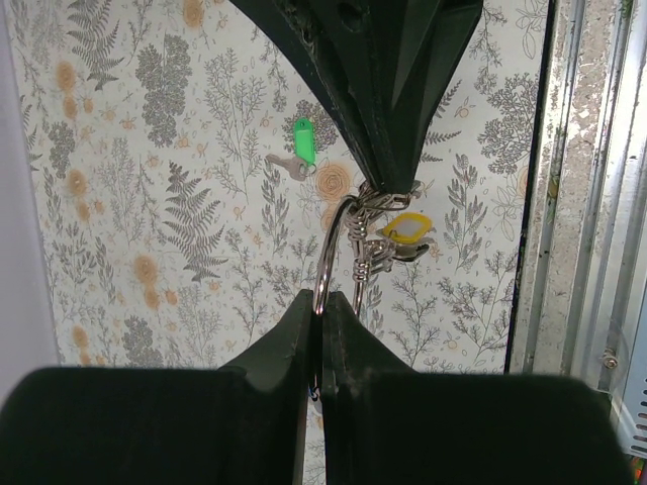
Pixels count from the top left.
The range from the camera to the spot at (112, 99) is 51.1 centimetres.
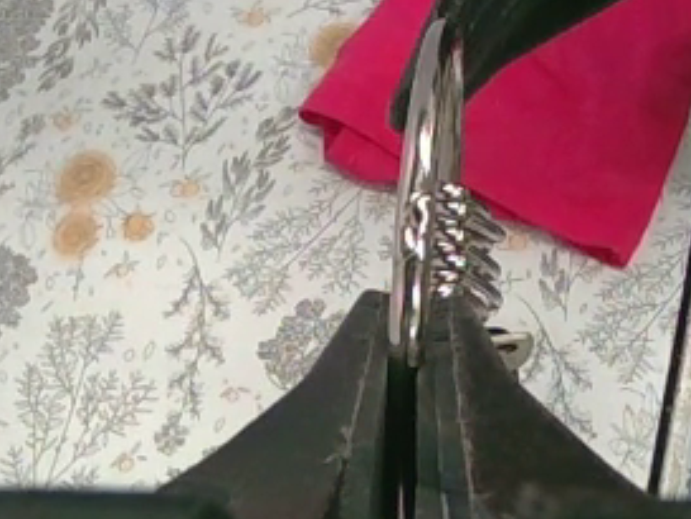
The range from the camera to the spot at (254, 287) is 56.9 centimetres.
